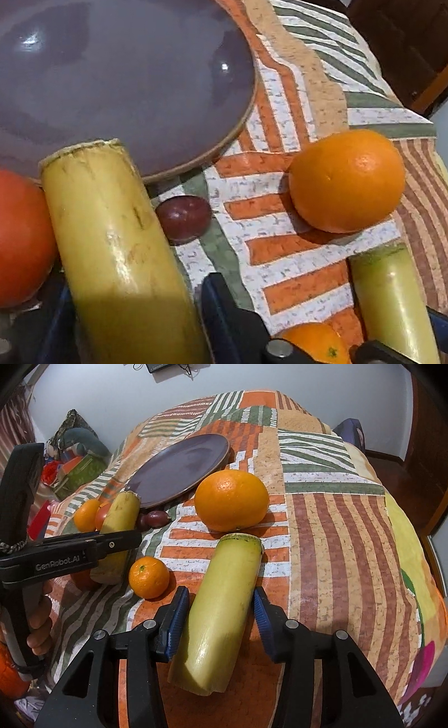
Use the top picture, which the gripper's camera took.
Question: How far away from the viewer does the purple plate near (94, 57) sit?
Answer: 7.2 in from the camera.

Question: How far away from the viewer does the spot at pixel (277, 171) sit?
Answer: 7.4 in from the camera.

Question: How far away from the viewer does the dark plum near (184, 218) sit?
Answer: 5.4 in from the camera.

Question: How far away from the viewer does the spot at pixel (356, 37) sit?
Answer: 14.3 in from the camera.

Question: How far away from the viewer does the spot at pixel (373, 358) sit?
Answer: 5.2 in from the camera.

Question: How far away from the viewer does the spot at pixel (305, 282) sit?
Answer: 6.1 in from the camera.

